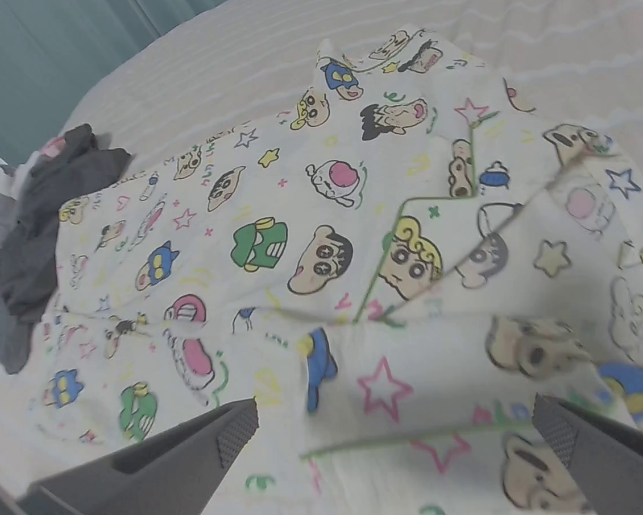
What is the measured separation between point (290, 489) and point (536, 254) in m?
0.194

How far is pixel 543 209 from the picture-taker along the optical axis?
14.2 cm

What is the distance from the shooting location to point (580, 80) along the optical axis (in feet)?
0.587

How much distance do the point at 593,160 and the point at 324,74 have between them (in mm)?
244

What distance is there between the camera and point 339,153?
0.239m

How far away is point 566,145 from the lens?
133 mm

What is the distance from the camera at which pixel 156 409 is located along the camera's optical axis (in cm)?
19.5

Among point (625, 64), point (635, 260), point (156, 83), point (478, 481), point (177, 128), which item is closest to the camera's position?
point (478, 481)

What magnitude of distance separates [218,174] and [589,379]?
0.331 meters

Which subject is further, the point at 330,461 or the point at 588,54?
the point at 588,54

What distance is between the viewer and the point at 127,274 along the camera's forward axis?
29.0 centimetres

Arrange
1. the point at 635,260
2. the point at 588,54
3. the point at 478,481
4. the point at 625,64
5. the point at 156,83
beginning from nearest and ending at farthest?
the point at 478,481 → the point at 635,260 → the point at 625,64 → the point at 588,54 → the point at 156,83

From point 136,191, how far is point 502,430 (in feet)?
1.428

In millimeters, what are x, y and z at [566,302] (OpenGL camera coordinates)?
(126, -24, -119)

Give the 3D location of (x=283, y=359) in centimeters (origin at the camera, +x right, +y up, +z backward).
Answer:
(-2.3, -5.7, -16.5)

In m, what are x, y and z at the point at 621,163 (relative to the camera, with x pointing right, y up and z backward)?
(0.203, 0.068, -0.130)

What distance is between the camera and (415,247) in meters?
0.164

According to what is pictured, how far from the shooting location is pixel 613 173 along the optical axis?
0.134m

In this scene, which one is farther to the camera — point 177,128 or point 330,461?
point 177,128

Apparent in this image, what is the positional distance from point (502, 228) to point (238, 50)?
563 mm

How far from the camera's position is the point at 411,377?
0.388 ft

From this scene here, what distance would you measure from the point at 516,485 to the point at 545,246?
127mm

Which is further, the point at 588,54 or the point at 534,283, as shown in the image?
the point at 588,54
